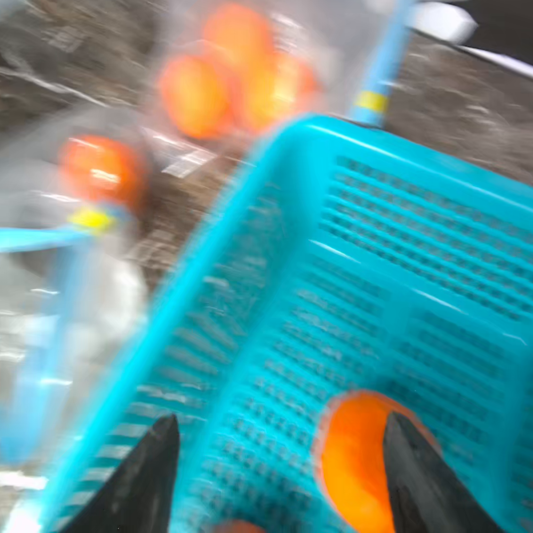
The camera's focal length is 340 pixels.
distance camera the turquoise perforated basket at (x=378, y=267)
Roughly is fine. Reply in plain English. The turquoise perforated basket at (x=378, y=267) sits 29 cm from the camera.
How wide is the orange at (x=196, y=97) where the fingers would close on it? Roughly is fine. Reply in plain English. The span of the orange at (x=196, y=97) from edge to edge is 7 cm.
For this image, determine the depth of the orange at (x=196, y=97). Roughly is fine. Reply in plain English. Seen from the camera, the orange at (x=196, y=97) lies at a depth of 31 cm.
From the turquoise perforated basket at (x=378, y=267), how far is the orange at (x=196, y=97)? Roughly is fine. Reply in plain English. A straight line from the turquoise perforated basket at (x=378, y=267) to the orange at (x=196, y=97) would be 22 cm long.
